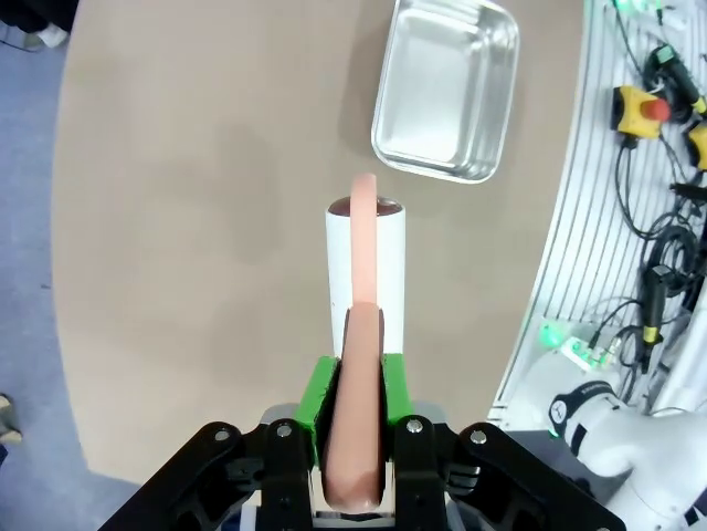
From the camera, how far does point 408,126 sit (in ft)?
1.296

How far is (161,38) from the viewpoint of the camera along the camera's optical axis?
33.6 centimetres

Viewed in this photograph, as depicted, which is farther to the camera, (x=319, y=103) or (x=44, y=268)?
(x=44, y=268)

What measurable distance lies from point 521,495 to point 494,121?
1.211 ft

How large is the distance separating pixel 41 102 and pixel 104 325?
3.788 feet

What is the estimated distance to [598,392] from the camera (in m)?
0.538

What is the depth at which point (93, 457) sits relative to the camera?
482mm

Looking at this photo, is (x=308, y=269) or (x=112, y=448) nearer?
(x=308, y=269)

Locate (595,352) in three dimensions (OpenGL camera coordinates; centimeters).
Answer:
(44.5, -14.8, -63.1)

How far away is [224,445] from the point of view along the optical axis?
0.318 feet

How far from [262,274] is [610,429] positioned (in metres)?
0.529

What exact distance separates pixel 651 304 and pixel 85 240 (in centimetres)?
93.9

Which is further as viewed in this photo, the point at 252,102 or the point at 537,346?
the point at 537,346

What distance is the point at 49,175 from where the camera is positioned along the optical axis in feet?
3.537

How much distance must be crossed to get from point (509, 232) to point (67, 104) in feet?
1.748

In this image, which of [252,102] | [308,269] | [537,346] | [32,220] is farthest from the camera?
[32,220]

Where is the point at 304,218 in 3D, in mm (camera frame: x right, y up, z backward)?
(-50, 55, -414)

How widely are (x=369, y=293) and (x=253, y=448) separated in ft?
0.328

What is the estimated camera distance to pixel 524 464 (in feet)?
0.294

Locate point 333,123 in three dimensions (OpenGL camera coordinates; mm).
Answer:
(-20, 150, -388)

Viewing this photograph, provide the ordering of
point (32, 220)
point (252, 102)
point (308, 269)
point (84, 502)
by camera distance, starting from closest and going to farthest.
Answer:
point (252, 102) < point (308, 269) < point (32, 220) < point (84, 502)

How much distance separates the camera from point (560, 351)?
649 millimetres

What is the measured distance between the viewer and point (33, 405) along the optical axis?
52.90 inches
